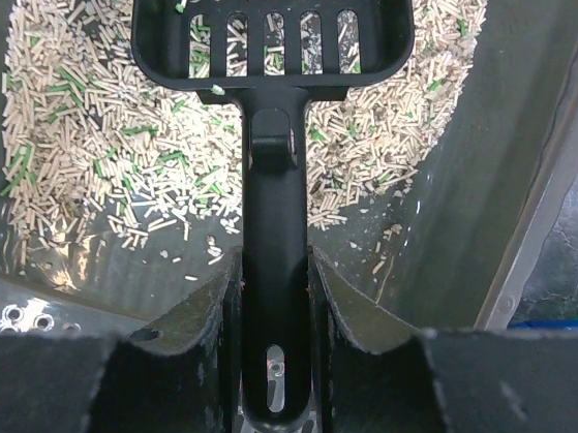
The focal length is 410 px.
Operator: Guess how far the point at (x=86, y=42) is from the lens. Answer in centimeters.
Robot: 18.6 cm
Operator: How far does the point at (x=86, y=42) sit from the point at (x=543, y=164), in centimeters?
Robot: 20.7 cm
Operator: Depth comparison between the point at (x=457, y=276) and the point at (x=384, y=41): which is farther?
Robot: The point at (x=457, y=276)
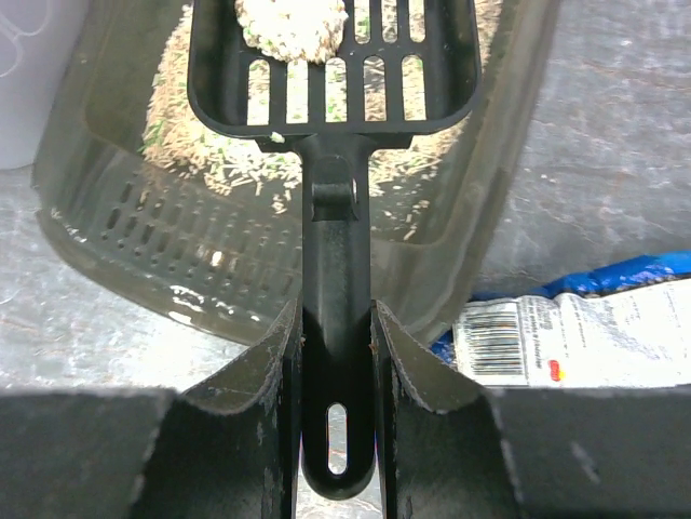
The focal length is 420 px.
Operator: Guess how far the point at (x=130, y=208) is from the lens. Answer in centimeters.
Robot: 22.8 cm
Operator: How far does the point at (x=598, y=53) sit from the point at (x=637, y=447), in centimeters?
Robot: 39.0 cm
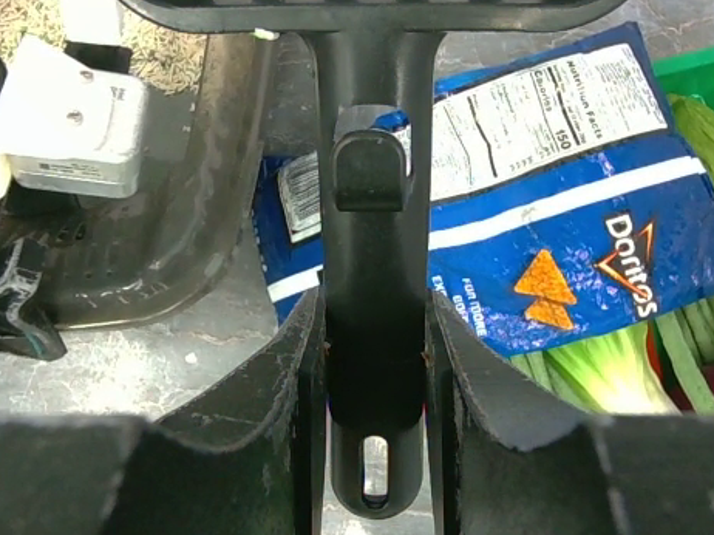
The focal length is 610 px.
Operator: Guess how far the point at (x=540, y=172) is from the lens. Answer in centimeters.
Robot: 35.2 cm
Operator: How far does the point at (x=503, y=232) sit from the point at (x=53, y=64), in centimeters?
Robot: 24.3 cm
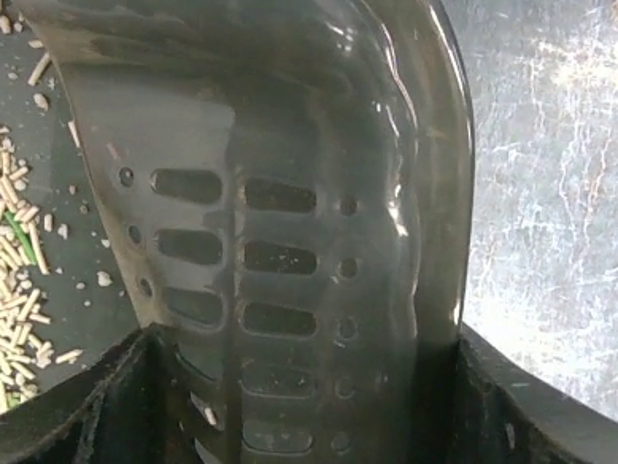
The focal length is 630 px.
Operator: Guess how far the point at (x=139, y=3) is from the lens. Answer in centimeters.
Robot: 9.3 cm
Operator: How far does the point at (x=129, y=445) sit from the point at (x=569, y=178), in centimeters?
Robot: 13.9 cm
